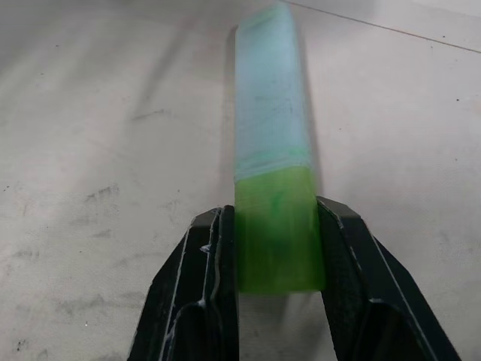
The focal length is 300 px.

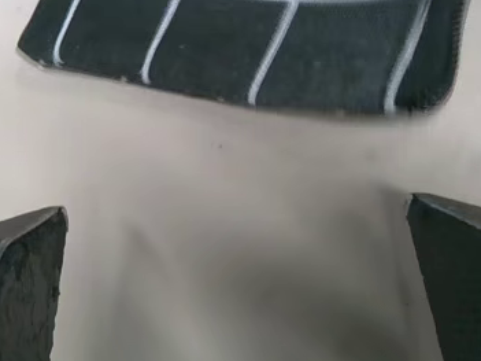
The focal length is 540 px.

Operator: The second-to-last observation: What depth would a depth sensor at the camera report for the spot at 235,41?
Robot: 14.1 cm
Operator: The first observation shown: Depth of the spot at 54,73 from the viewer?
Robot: 14.6 cm
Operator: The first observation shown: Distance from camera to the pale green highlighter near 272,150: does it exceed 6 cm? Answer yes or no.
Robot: yes
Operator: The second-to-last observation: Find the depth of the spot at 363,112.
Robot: 12.6 cm
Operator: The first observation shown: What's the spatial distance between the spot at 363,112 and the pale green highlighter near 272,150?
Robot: 5.5 cm
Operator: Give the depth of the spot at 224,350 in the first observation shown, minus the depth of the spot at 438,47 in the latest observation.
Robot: -5.2 cm
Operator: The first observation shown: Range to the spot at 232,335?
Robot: 6.3 cm
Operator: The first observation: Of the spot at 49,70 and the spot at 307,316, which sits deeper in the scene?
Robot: the spot at 49,70
